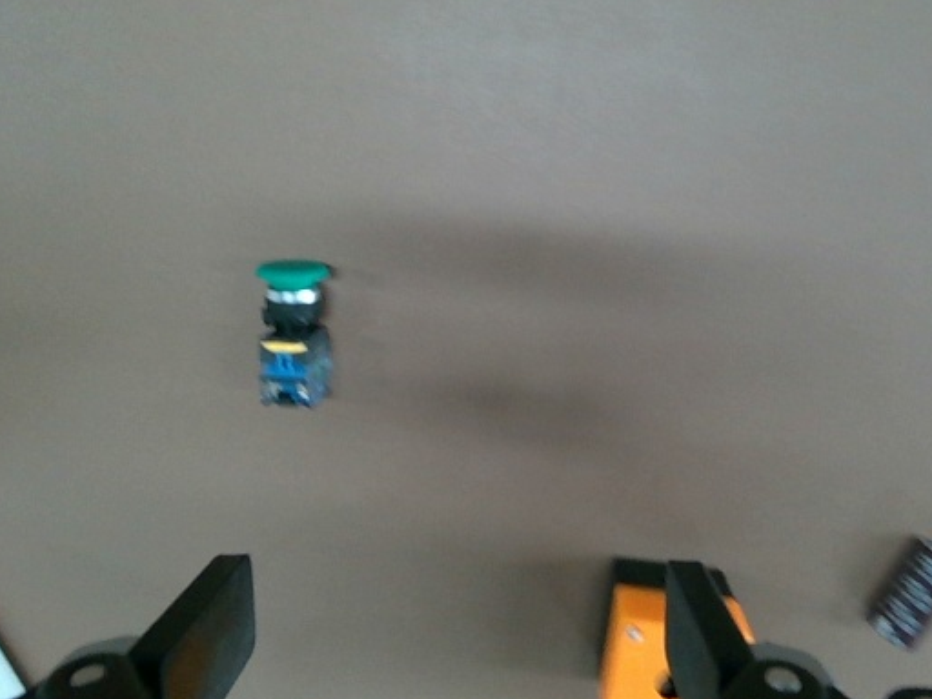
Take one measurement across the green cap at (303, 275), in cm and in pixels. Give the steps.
Real span ≈ 3.8 cm
Opposite edges: (257, 275), (330, 275)
Span in the image = 330 - 257 = 73 px
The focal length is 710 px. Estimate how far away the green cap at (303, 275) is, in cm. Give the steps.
Distance from the camera = focal length × real span / span in the image = 710 × 3.8 / 73 = 37.0 cm
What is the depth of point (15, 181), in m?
0.399
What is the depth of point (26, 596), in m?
0.471
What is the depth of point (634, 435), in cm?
42.3
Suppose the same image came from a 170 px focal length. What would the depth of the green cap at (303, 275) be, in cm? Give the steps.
Distance from the camera = focal length × real span / span in the image = 170 × 3.8 / 73 = 8.8 cm
